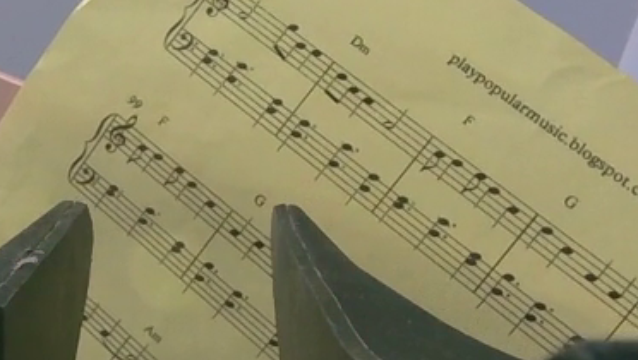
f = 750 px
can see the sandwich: nope
the page near (424, 150) observed depth: 175 mm
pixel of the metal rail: no metal rail visible
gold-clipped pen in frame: nope
